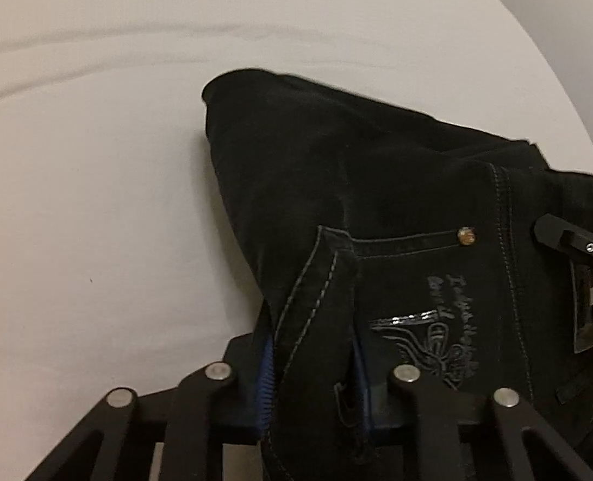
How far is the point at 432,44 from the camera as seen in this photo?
0.808ft

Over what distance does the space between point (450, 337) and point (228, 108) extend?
13.9cm

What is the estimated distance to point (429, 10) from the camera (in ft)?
0.90

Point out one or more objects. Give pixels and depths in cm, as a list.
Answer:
- white bed sheet (93, 117): 13.4 cm

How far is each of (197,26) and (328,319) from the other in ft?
0.62

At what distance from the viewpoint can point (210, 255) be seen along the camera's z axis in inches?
5.27

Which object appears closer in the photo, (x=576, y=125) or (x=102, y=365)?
(x=102, y=365)

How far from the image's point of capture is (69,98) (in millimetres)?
132

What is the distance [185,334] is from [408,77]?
22.1cm

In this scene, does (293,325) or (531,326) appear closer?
(293,325)

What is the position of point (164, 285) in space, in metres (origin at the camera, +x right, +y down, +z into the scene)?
(-0.051, 0.018, 0.123)

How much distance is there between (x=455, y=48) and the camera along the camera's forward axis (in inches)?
10.17

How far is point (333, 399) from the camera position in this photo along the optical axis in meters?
0.09

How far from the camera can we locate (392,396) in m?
0.07

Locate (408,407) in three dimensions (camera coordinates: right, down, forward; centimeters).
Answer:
(2.6, 4.0, 6.9)

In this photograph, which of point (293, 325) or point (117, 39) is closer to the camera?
point (293, 325)

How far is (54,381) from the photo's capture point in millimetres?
93
